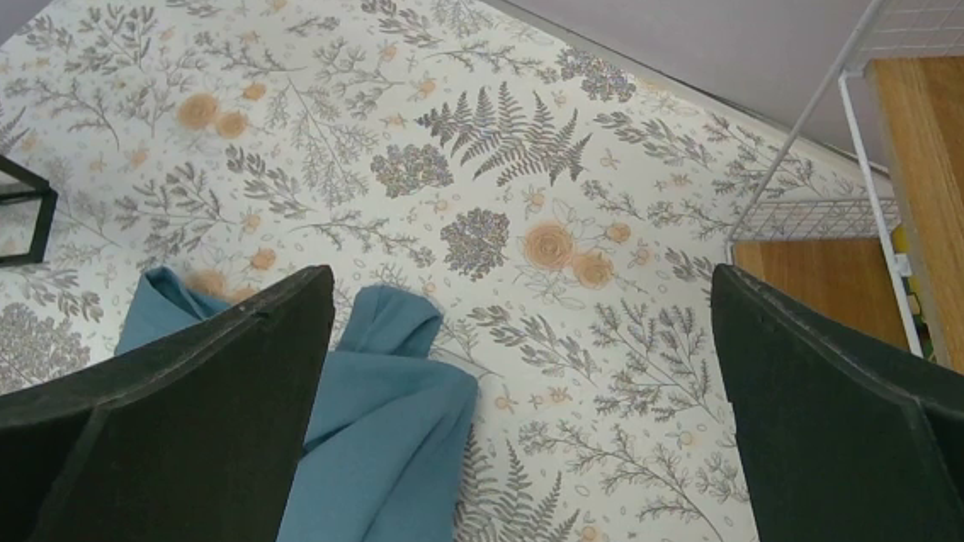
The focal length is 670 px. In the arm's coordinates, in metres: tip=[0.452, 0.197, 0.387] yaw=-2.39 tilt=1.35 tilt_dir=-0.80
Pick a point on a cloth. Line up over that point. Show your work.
Cloth: at (368, 517)
Where the gripper would land: (563, 457)
Gap right in the picture ≈ -0.121 m
Gap up in the picture ≈ -0.040 m
Picture right, in the arm's axes = (cos(yaw), sin(yaw)) = (cos(-2.39), sin(-2.39)) = (-0.731, -0.683)
Picture up, in the arm's axes = (-sin(yaw), cos(yaw)) = (0.683, -0.731)
Move = gap right × picture right + gap up × picture up = -0.121 × (-0.731, -0.683) + (-0.040) × (0.683, -0.731) = (0.061, 0.112) m
New position = tip + move = (0.452, 0.197) + (0.061, 0.112) = (0.513, 0.309) m
Distance to move = √(0.061² + 0.112²) = 0.128 m
Already lined up (within 0.02 m)? 0.128 ≥ 0.02, so no
